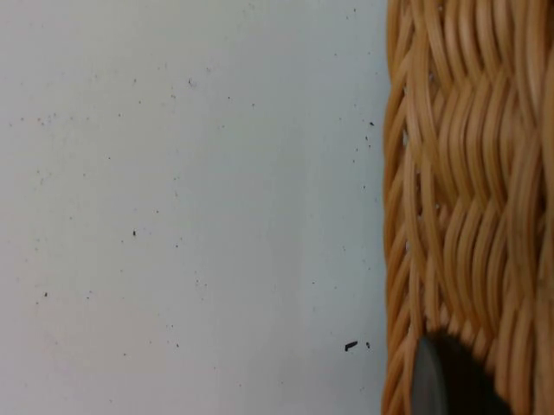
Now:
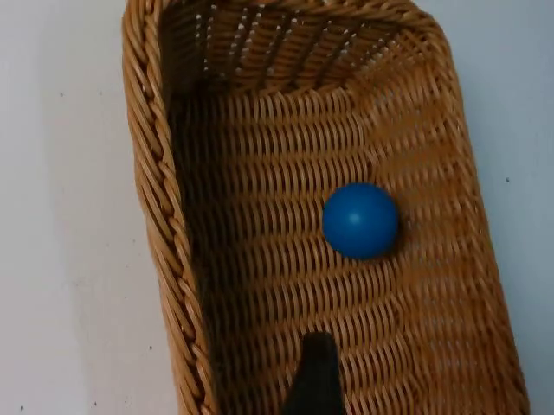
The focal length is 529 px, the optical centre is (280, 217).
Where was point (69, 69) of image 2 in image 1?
out of view
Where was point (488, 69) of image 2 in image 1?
out of view
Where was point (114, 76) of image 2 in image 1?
out of view
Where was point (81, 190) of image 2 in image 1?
out of view
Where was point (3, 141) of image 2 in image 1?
out of view
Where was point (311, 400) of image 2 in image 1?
on the gripper
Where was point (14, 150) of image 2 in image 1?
out of view
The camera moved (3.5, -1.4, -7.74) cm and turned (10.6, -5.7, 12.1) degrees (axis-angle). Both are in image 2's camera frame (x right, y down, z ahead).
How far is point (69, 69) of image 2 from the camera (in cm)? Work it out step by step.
Match in image 1: out of view, so can't triangulate
Estimated depth ≈ 28.1 cm
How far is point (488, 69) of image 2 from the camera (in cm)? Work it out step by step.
Match in image 1: out of view, so can't triangulate
Estimated depth ≈ 44.6 cm
